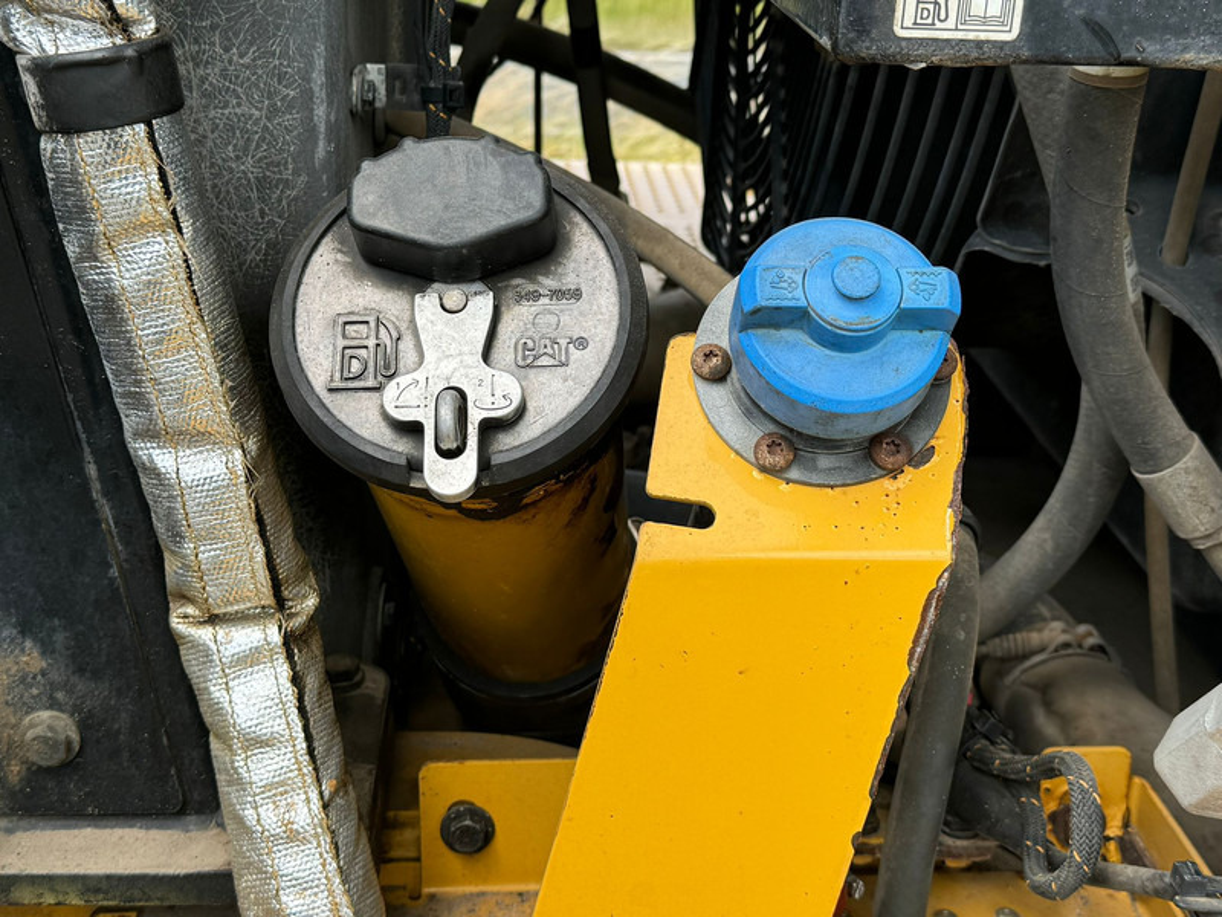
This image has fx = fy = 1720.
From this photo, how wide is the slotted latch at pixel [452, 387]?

0.049 metres

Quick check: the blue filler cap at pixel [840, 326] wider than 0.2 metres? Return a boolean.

false

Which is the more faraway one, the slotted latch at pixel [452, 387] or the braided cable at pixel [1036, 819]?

the braided cable

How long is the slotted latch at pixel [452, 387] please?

0.079 metres

